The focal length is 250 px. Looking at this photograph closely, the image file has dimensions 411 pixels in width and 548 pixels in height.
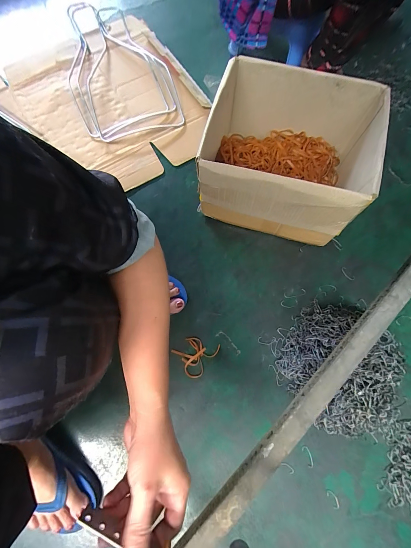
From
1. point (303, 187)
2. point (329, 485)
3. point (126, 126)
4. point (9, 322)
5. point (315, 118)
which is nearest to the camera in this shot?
point (9, 322)

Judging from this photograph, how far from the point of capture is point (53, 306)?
174mm

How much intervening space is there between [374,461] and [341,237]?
47.3 centimetres

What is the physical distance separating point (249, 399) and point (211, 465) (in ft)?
0.470

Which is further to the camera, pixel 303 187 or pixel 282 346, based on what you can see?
pixel 282 346

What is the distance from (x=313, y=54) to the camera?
2.174 feet

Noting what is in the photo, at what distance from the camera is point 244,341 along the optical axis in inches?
21.20

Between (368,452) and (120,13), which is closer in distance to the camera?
(368,452)

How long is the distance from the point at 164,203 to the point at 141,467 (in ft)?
1.779

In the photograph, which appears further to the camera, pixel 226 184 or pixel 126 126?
pixel 126 126

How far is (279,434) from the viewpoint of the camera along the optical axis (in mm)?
346

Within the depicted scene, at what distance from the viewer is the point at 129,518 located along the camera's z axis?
0.700 feet

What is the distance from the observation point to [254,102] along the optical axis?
56.8 centimetres

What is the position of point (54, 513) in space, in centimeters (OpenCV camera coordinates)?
(-26.6, 42.2, 43.2)

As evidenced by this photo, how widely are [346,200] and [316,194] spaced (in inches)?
1.99

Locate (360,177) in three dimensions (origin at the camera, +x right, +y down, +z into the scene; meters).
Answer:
(0.289, -0.180, 0.459)

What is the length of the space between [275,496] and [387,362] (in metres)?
0.326

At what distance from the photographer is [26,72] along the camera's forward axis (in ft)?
2.519

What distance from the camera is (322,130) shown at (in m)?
0.604

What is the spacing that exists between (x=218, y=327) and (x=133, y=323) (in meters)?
0.303

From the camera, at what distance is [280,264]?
1.929ft

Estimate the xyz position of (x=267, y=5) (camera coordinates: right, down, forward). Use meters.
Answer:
(0.141, -0.613, 0.561)

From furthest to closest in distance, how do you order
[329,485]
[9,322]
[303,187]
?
[329,485] → [303,187] → [9,322]
